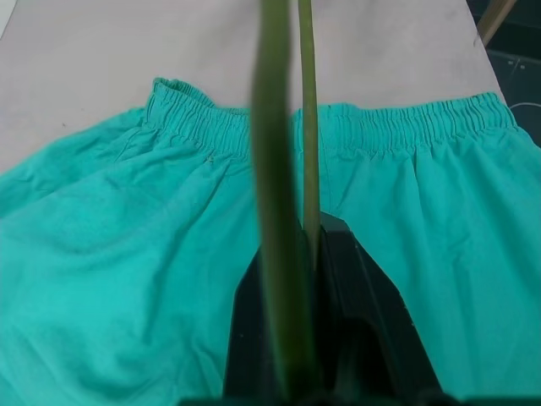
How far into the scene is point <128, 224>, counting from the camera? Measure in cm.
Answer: ~17.9 cm.
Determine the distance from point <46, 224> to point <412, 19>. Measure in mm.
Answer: ~293 mm.
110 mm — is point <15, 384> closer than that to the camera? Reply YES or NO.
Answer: NO.
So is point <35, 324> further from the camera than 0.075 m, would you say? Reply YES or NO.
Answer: YES.
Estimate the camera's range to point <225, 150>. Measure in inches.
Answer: ~8.0 in.
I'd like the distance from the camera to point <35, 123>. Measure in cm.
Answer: ~23.3 cm.
